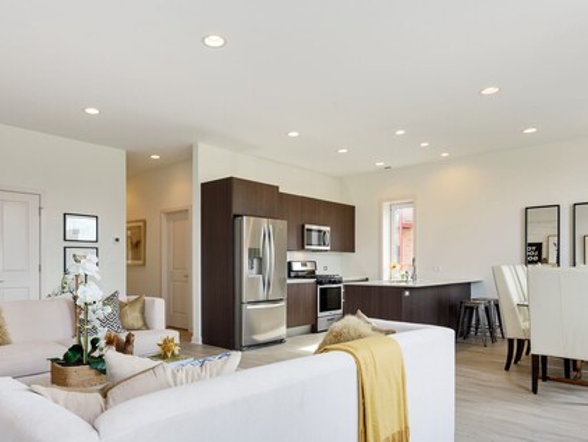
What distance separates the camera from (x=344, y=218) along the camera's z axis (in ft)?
26.5

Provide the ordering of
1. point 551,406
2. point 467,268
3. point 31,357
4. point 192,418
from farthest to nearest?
1. point 467,268
2. point 551,406
3. point 31,357
4. point 192,418

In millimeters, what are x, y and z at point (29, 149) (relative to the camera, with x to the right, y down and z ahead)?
(-3266, -878, 5037)

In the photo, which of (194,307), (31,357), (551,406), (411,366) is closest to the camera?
(411,366)

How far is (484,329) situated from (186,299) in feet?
14.5

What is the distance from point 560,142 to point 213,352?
18.1 feet

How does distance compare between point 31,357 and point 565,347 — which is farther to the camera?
point 565,347

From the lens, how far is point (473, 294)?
7.13m

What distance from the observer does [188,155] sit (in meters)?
6.45

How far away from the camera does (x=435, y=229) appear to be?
7473 millimetres

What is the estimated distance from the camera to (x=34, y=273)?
4.95 meters

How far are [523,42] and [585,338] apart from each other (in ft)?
7.77

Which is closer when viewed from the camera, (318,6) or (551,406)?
(318,6)

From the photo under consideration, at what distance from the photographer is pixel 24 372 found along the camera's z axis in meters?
2.82

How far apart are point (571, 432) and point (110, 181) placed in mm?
5628

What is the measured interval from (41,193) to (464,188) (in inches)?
244

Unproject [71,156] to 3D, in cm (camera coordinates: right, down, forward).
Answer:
(-295, -85, 546)

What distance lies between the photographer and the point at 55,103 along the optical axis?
4218 mm

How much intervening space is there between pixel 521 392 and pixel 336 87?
314 cm

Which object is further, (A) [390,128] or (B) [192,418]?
(A) [390,128]

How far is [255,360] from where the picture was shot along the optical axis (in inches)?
184

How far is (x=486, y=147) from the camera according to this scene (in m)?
6.72

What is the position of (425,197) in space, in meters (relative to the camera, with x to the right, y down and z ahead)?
(2.15, -0.36, 7.63)
